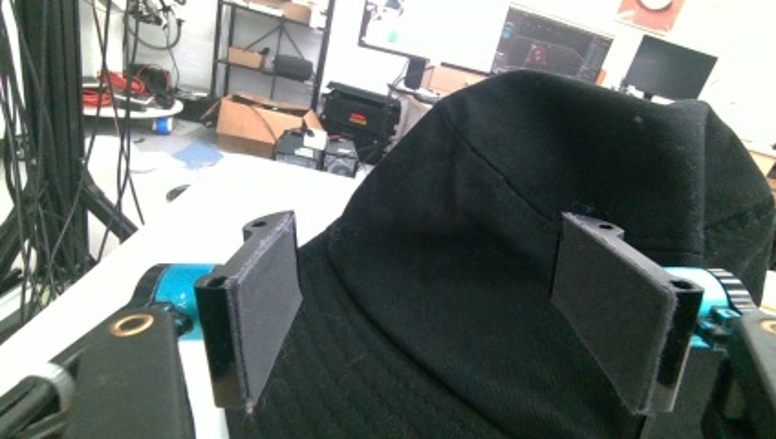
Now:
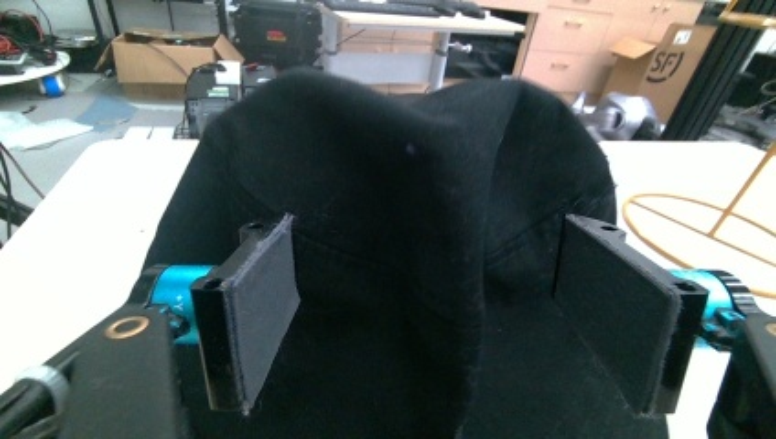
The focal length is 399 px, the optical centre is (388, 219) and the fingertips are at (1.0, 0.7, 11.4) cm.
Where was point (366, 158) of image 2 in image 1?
[585, 130]
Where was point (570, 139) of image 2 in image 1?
[737, 163]
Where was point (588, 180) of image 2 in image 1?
[754, 200]
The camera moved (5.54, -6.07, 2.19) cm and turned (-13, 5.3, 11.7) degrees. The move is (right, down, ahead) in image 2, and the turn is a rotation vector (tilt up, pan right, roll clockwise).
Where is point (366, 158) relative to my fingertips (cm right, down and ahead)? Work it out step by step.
Same point in image 1: (585, 130)
Lens distortion: small
Without the rotation = (585, 130) rotated by (13, -5.3, -11.7) degrees = (524, -3)
Disparity in y = -3 - 158 = -161 px
Pixels from centre = -3 - 219 = -222 px
Depth = (focal length * move down - pixels from centre * move ahead) / disparity = (399 * (-6.07) - (-222) * 2.19) / (-161) = (-2421.93 - (-486.18)) / (-161) = -1935.75 / (-161) = 12.0 cm
Right of the camera = (x - centre x) * depth / focal length = (366 - 388) * 12.0 / 399 = -0.7 cm
Down from the camera = (y - centre y) * depth / focal length = (158 - 219) * 12.0 / 399 = -1.8 cm
From the fingertips = (right, down, depth) - fingertips = (-0.7, -1.8, 12.0) - (1.0, 0.7, 11.4) = (-1.7, -2.5, 0.6) cm
Would the fingertips close on that exact spot? no
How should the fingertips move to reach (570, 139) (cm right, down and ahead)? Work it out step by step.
Same point in image 1: (737, 163)
Lens distortion: small
Without the rotation = (737, 163) rotated by (13, -5.3, -11.7) degrees = (673, 6)
Disparity in y = 6 - 139 = -133 px
Pixels from centre = 6 - 219 = -213 px
Depth = (focal length * move down - pixels from centre * move ahead) / disparity = (399 * (-6.07) - (-213) * 2.19) / (-133) = (-2421.93 - (-466.47)) / (-133) = -1955.46 / (-133) = 14.7 cm
Right of the camera = (x - centre x) * depth / focal length = (570 - 388) * 14.7 / 399 = 6.7 cm
Down from the camera = (y - centre y) * depth / focal length = (139 - 219) * 14.7 / 399 = -2.9 cm
From the fingertips = (right, down, depth) - fingertips = (6.7, -2.9, 14.7) - (1.0, 0.7, 11.4) = (5.7, -3.6, 3.3) cm
Would the fingertips close on that exact spot? no
